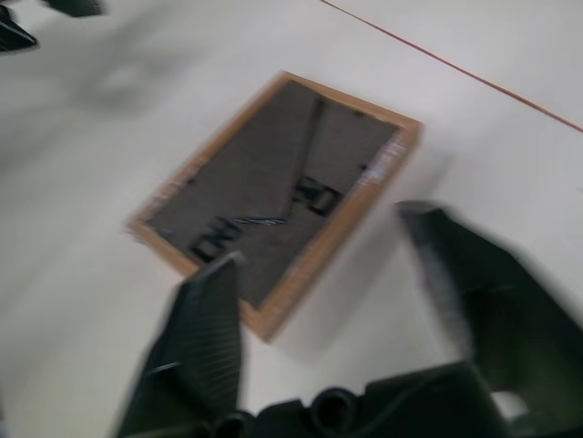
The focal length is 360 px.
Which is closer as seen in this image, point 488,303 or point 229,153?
point 488,303

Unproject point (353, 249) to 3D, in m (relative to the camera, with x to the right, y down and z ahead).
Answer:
(0.041, 0.019, 0.218)

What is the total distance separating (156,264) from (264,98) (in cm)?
13.5

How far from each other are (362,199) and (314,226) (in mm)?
34

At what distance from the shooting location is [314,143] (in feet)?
0.763

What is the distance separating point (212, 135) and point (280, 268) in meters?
0.123

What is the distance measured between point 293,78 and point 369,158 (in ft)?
0.292

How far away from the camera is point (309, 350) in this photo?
0.626 feet

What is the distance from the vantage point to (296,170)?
222mm

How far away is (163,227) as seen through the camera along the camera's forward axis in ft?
0.671

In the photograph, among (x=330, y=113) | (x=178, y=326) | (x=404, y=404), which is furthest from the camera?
(x=330, y=113)

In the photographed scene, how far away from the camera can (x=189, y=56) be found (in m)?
0.315

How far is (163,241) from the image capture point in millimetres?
200

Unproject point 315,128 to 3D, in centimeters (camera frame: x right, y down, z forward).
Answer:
(1.9, -6.0, 23.9)

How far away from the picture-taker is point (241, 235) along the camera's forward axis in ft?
0.663

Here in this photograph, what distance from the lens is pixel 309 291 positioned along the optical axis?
0.673 feet

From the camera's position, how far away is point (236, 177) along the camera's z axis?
21.9 centimetres

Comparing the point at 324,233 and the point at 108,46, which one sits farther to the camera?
the point at 108,46

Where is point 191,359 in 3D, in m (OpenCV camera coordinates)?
(-0.018, 0.027, 0.069)

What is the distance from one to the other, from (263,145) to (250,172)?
2.3 cm

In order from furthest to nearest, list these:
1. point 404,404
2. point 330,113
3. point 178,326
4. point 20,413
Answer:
point 330,113, point 20,413, point 178,326, point 404,404

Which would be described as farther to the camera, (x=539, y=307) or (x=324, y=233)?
(x=324, y=233)

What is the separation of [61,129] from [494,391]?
12.14 inches
